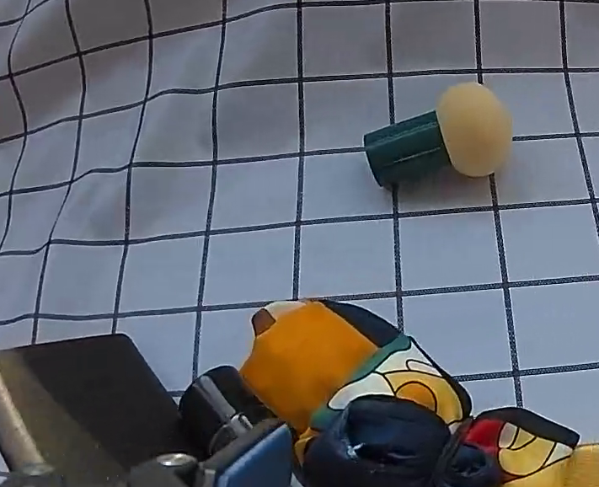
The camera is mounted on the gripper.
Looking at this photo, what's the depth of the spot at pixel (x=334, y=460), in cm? About 16.2 cm
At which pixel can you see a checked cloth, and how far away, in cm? (x=104, y=58), 28.8 cm
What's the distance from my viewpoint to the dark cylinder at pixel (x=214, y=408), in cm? About 20.4 cm
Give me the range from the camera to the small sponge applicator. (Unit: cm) About 22.8 cm
